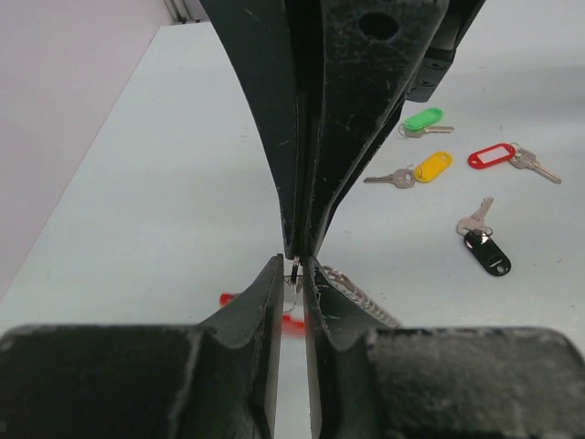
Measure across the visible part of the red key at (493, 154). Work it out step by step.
Actual size ≈ 4.7 cm
Edge pixels: (469, 163), (513, 148)
Size in the image = sqrt((513 - 469)^2 + (163 - 148)^2) = 46 px
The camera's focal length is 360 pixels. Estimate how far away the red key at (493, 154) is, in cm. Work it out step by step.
Depth = focal length * actual size / size in the image = 360 * 4.7 / 46 = 36.8 cm
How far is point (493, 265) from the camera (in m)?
0.316
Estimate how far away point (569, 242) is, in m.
0.317
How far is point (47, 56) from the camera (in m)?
0.438
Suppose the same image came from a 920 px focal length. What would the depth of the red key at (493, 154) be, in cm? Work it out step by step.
Depth = focal length * actual size / size in the image = 920 * 4.7 / 46 = 94.0 cm
